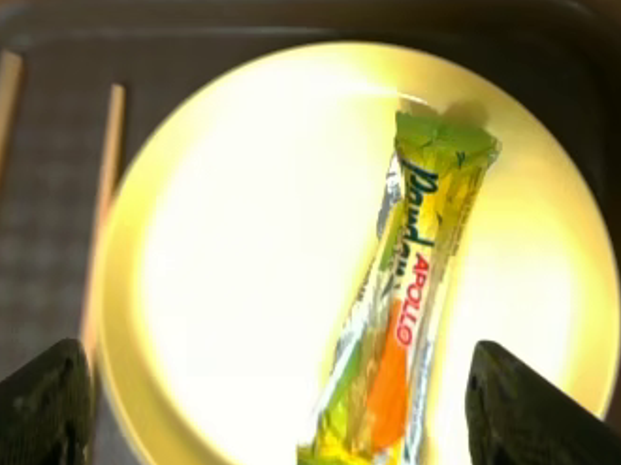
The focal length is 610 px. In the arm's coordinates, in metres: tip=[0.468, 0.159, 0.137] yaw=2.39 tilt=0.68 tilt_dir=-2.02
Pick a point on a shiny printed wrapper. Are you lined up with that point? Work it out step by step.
Shiny printed wrapper: pixel (362, 439)
Spot straight below the gripper: (354, 344)
Offset right in the picture ≈ 0.002 m
Offset up in the picture ≈ -0.033 m
Picture right, in the arm's axes = (cos(yaw), sin(yaw)) = (cos(2.39), sin(2.39)) = (-0.731, 0.683)
Picture up, in the arm's axes = (-sin(yaw), cos(yaw)) = (-0.683, -0.731)
Move = offset right · picture right + offset up · picture up = 0.002 · (-0.731, 0.683) + (-0.033) · (-0.683, -0.731) = (0.021, 0.025) m
Target = tip + move = (0.468, 0.159) + (0.021, 0.025) = (0.489, 0.184) m
Length of the move = √(0.021² + 0.025²) = 0.033 m
Lined up (within 0.02 m)? 0.033 ≥ 0.02, so no
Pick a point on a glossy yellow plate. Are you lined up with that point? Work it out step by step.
Glossy yellow plate: pixel (236, 240)
Spot straight below the gripper: (354, 344)
Offset right in the picture ≈ -0.047 m
Offset up in the picture ≈ 0.039 m
Picture right, in the arm's axes = (cos(yaw), sin(yaw)) = (cos(2.39), sin(2.39)) = (-0.731, 0.683)
Picture up, in the arm's axes = (-sin(yaw), cos(yaw)) = (-0.683, -0.731)
Move = offset right · picture right + offset up · picture up = -0.047 · (-0.731, 0.683) + 0.039 · (-0.683, -0.731) = (0.008, -0.061) m
Target = tip + move = (0.468, 0.159) + (0.008, -0.061) = (0.476, 0.098) m
Length of the move = √(0.008² + (-0.061)²) = 0.062 m
Lined up (within 0.02 m)? 0.062 ≥ 0.02, so no
